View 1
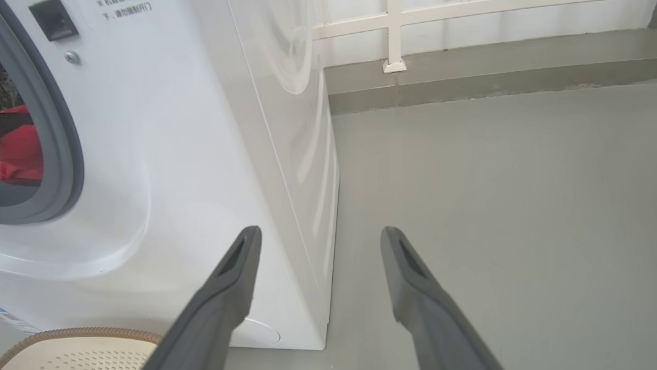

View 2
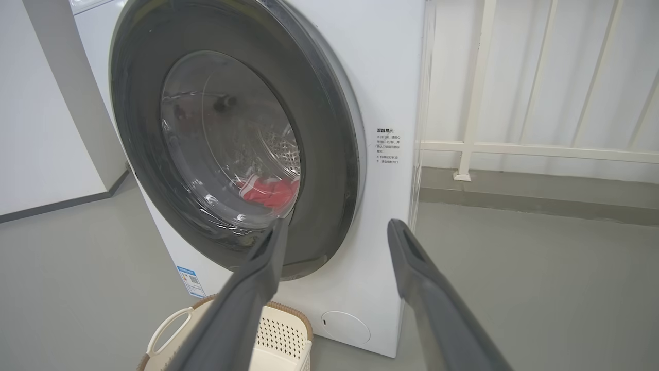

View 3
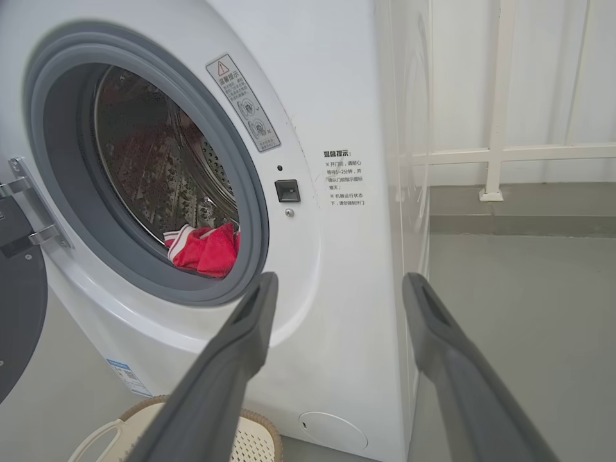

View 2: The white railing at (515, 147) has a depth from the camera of ninety-five centimetres.
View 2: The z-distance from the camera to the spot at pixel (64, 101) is one hundred sixteen centimetres.
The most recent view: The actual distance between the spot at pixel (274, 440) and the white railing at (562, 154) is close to ninety-nine centimetres.
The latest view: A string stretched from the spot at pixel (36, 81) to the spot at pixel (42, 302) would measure thirty centimetres.
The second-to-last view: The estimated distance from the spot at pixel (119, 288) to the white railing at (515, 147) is one hundred forty-six centimetres.
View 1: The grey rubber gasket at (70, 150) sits twenty-three centimetres from the camera.
